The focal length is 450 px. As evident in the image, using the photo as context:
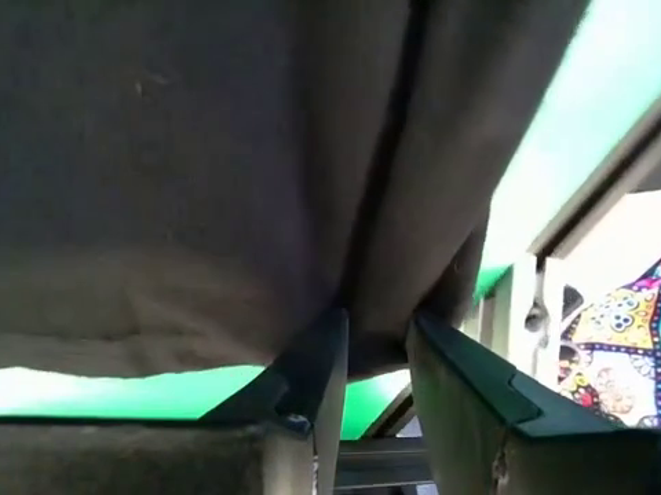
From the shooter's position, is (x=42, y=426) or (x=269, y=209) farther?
(x=269, y=209)

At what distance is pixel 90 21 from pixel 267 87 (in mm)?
31

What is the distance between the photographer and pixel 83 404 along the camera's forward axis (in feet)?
0.49

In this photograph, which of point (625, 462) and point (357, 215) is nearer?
point (625, 462)

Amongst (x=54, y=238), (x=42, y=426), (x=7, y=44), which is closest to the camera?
(x=42, y=426)

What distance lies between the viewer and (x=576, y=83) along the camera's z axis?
0.315ft

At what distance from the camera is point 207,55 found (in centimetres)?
7.9

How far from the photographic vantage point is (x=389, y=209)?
107mm

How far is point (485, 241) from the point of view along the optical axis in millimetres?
123

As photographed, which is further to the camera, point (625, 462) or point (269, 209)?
point (269, 209)

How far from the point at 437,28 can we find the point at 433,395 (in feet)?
0.22

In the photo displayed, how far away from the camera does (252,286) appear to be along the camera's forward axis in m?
0.12

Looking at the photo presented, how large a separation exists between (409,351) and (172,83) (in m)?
0.07

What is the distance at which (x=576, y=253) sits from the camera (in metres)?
0.13

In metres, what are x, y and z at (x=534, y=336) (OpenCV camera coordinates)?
(0.060, 0.026, 0.132)

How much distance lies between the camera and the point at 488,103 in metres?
0.09

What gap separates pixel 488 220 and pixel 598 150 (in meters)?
0.03

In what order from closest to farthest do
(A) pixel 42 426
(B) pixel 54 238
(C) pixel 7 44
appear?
(A) pixel 42 426 → (C) pixel 7 44 → (B) pixel 54 238

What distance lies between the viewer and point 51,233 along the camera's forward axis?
9.9 centimetres

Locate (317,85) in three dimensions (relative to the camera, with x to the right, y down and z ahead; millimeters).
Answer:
(-3, -31, 86)

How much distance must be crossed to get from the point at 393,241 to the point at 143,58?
2.62 inches

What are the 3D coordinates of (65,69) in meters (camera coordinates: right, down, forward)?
(-0.047, -0.031, 0.077)
